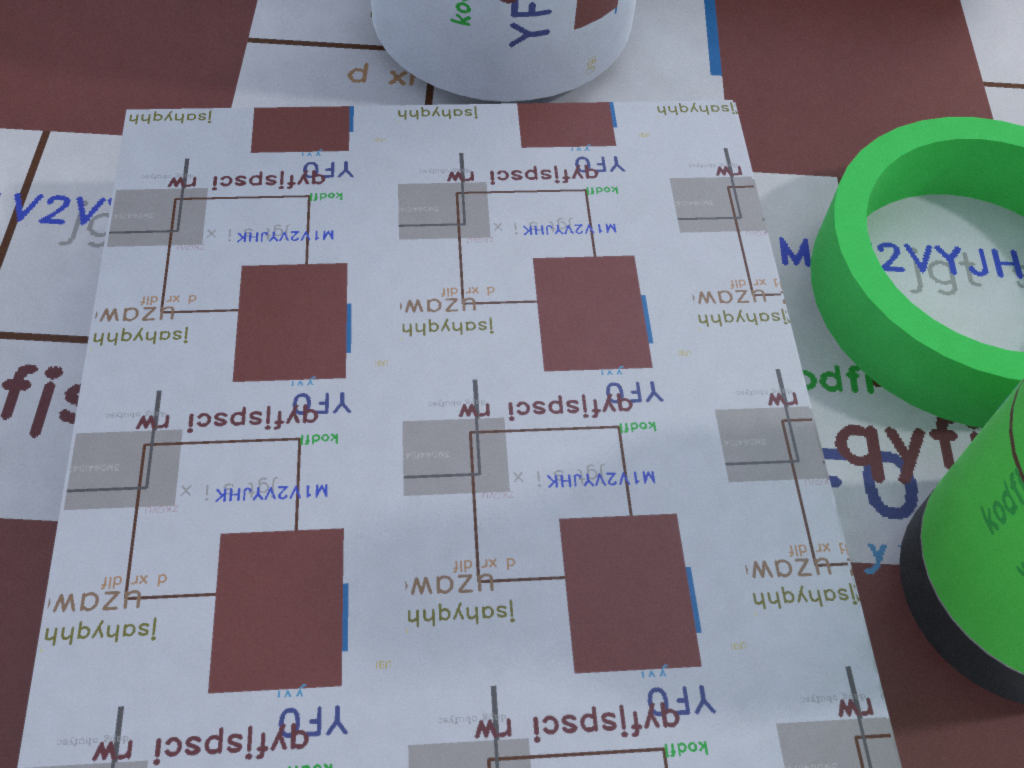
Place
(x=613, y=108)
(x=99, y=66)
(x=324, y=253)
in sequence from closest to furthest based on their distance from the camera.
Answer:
(x=324, y=253) → (x=613, y=108) → (x=99, y=66)

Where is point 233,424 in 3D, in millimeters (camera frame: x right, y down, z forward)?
(-63, 9, 249)

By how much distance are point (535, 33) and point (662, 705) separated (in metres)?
0.200

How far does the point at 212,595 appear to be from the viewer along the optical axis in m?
0.227

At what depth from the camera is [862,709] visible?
0.220 metres

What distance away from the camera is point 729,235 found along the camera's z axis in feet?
0.937

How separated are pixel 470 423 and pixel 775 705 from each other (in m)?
0.089

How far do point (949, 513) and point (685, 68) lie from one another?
18.6cm

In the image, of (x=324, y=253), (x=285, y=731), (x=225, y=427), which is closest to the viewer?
(x=285, y=731)

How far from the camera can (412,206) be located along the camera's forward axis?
28.6 centimetres

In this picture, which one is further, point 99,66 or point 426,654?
point 99,66

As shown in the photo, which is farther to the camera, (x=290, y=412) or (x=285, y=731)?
(x=290, y=412)

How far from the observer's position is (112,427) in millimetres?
247

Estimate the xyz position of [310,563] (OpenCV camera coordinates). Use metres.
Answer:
(-0.043, 0.038, 0.232)

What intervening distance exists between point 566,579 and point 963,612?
9.1cm

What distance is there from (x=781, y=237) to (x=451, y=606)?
0.540 ft

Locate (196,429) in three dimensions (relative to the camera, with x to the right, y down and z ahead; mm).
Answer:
(-71, 10, 248)

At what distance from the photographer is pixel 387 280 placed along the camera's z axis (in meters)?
0.273

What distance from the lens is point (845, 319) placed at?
0.302m

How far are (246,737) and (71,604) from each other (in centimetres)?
4.7

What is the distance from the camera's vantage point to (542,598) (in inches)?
9.05

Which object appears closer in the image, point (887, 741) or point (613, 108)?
point (887, 741)

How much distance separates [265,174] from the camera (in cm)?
29.0
